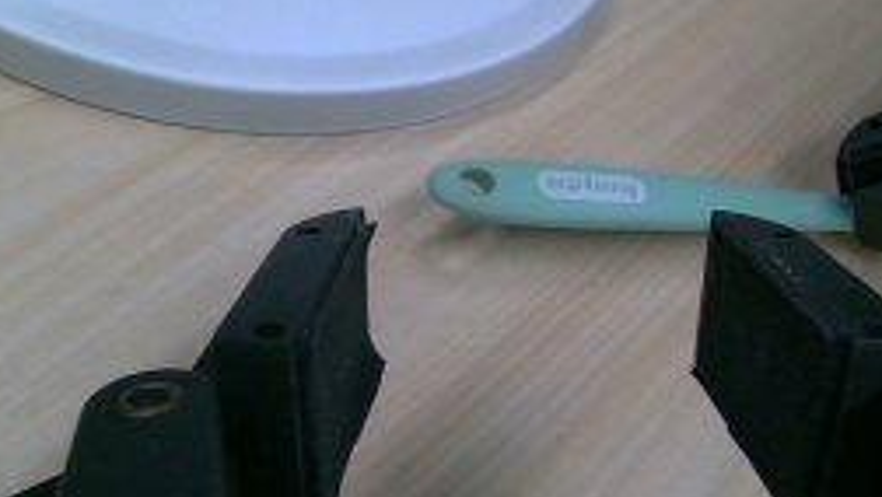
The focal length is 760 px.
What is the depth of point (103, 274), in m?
0.134
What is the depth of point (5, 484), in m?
0.113
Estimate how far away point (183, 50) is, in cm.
15.1
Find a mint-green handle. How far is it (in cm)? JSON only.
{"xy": [565, 194], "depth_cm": 15.2}
